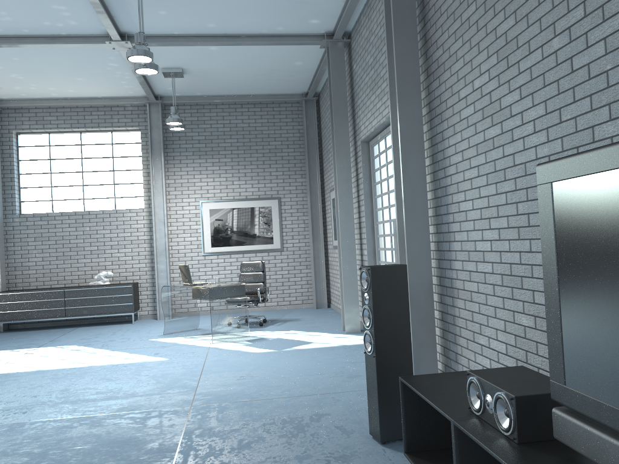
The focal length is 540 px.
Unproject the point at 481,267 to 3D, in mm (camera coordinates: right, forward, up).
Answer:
(1165, 3632, -240)

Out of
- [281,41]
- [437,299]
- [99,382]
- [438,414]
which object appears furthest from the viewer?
[281,41]

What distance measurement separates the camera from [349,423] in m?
3.54

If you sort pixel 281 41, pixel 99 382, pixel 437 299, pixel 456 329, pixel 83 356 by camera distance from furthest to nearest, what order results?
pixel 281 41 > pixel 83 356 > pixel 99 382 > pixel 437 299 > pixel 456 329

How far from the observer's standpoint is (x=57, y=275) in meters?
9.54

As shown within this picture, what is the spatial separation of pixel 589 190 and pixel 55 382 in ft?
17.0

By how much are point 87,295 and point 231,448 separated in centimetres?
674

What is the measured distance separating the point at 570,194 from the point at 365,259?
549cm

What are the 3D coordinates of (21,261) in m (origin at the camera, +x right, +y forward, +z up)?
(-5.09, 9.47, -0.53)

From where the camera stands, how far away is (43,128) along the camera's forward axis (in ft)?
31.5

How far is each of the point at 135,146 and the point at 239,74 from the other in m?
2.68

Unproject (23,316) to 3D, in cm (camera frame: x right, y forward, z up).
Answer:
(-477, 896, -142)

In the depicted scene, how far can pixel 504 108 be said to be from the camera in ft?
10.5

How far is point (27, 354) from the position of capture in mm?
6762

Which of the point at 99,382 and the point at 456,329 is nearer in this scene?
the point at 456,329

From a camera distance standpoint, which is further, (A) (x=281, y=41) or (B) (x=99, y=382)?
(A) (x=281, y=41)

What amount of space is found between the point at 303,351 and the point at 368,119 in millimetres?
2843

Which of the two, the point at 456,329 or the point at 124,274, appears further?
the point at 124,274

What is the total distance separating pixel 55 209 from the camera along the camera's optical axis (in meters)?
9.76

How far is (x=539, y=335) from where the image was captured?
2.96m

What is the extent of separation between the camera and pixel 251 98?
987 centimetres

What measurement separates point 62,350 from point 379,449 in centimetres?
528

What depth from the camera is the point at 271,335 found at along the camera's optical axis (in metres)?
7.24
